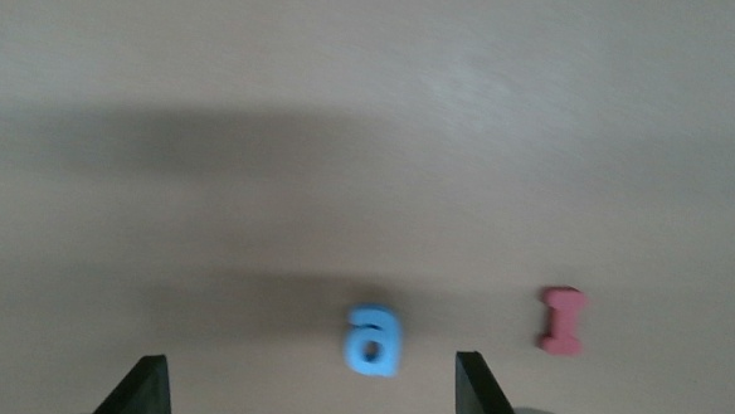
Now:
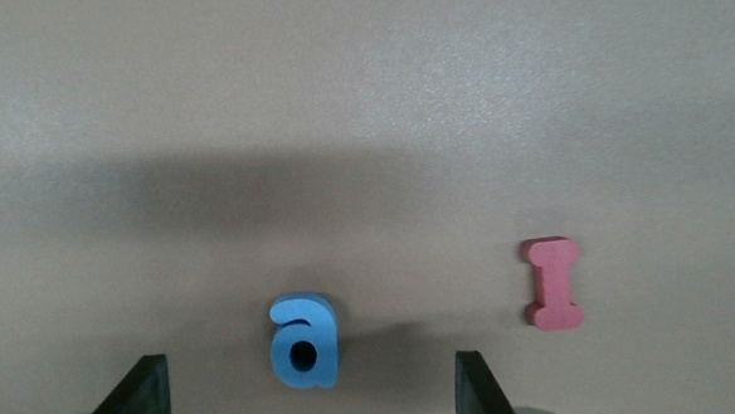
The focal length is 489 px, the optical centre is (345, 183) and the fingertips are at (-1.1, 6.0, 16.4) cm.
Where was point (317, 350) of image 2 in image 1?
[385, 348]
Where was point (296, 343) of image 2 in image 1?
[368, 341]
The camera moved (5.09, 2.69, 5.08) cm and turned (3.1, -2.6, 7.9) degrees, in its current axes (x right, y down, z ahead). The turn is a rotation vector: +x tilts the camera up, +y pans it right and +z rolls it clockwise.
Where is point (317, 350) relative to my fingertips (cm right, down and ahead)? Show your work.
Same point in image 1: (385, 348)
Lens distortion: small
Corrected for the turn = (385, 348) rotated by (-3.1, 2.6, -7.9) degrees = (433, 370)
Shift in x = 433 − 317 = 116 px
Pixels from centre = 433 − 345 = 88 px
Depth = (focal length × move right − pixels from centre × move ahead) / shift = (489 × 5.09 − 88 × 5.08) / 116 = (2489.01 − 447.04) / 116 = 2041.97 / 116 = 17.6 cm
Right of the camera = (x − centre x) × depth / focal length = (317 − 345) × 17.6 / 489 = -1.0 cm
Down from the camera = (y − centre y) × depth / focal length = (350 − 183) × 17.6 / 489 = 6.0 cm
From the fingertips = (right, down, depth) − fingertips = (-1.0, 6.0, 17.6) − (-1.1, 6.0, 16.4) = (0.1, 0.0, 1.2) cm
Is that point where the fingertips would close? maybe
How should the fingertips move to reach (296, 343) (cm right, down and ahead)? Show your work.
Same point in image 1: (368, 341)
Lens distortion: small
Corrected for the turn = (368, 341) rotated by (-3.1, 2.6, -7.9) degrees = (415, 365)
Shift in x = 415 − 296 = 119 px
Pixels from centre = 415 − 345 = 70 px
Depth = (focal length × move right − pixels from centre × move ahead) / shift = (489 × 5.09 − 70 × 5.08) / 119 = (2489.01 − 355.6) / 119 = 2133.41 / 119 = 17.9 cm
Right of the camera = (x − centre x) × depth / focal length = (296 − 345) × 17.9 / 489 = -1.8 cm
Down from the camera = (y − centre y) × depth / focal length = (343 − 183) × 17.9 / 489 = 5.9 cm
From the fingertips = (right, down, depth) − fingertips = (-1.8, 5.9, 17.9) − (-1.1, 6.0, 16.4) = (-0.7, -0.1, 1.5) cm
Is that point where the fingertips would close? no
